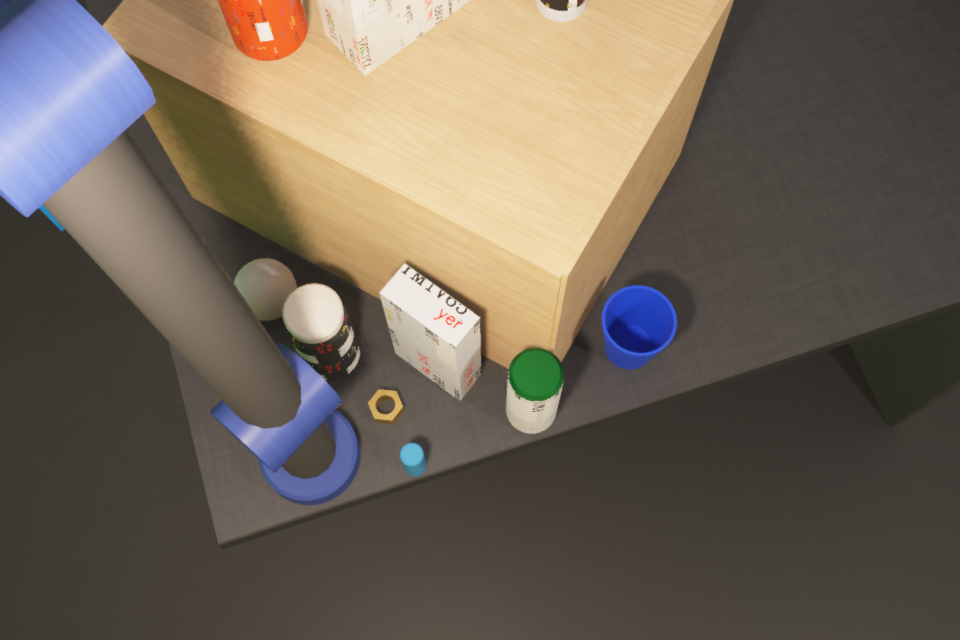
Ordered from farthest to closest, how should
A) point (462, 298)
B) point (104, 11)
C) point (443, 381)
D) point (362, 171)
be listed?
point (104, 11) → point (443, 381) → point (462, 298) → point (362, 171)

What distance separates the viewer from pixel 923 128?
4.053 feet

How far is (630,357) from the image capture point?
3.516ft

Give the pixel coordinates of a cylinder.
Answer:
(413,459)

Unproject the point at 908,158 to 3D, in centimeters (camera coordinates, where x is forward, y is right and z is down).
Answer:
(122.2, 49.4, -18.6)

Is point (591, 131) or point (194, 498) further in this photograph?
point (194, 498)

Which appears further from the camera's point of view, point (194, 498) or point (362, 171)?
point (194, 498)

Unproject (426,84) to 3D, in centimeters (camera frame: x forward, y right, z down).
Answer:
(90.3, -4.6, -20.1)

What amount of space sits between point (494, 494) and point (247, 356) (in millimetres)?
1206

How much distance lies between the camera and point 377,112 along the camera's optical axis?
894mm

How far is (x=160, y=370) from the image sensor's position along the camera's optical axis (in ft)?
6.569

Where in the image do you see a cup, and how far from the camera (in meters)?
(637,326), 1.151 meters

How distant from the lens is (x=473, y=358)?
41.48 inches

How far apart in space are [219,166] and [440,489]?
0.996 m

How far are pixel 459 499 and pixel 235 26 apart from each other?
1200 millimetres

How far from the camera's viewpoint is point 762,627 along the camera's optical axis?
6.020 feet

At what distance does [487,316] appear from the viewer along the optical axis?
40.27 inches

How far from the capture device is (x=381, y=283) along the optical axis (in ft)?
3.653

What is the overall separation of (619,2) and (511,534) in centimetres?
117.0
